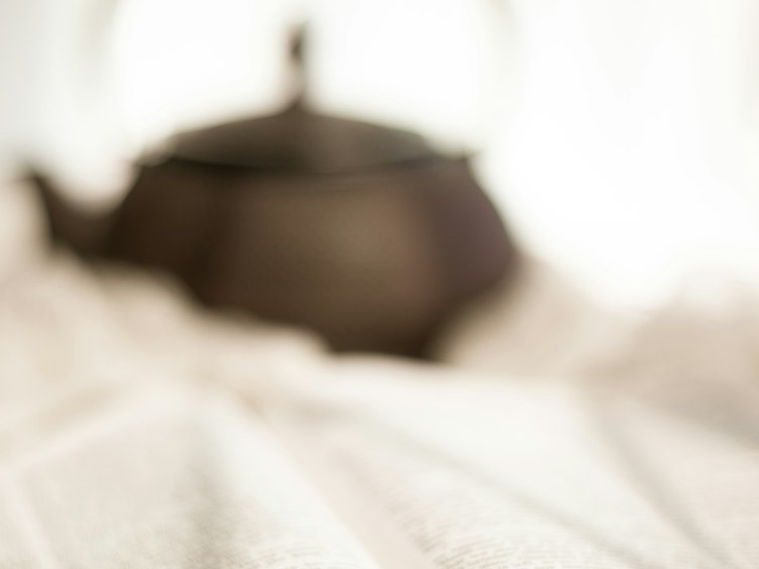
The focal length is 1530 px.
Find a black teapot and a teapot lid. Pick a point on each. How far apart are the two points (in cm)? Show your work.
Black teapot: at (305, 220), depth ≈ 55.7 cm
Teapot lid: at (299, 135), depth ≈ 55.6 cm
Offset across the image ≈ 3.1 cm
Depth offset = 55.7 - 55.6 = 0.1 cm
Straight-line distance = sqrt(offset across the image^2 + depth offset^2) = sqrt(3.1^2 + 0.1^2) = 3.1 cm
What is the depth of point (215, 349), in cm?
57.8
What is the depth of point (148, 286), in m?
0.600
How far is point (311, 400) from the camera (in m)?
0.531
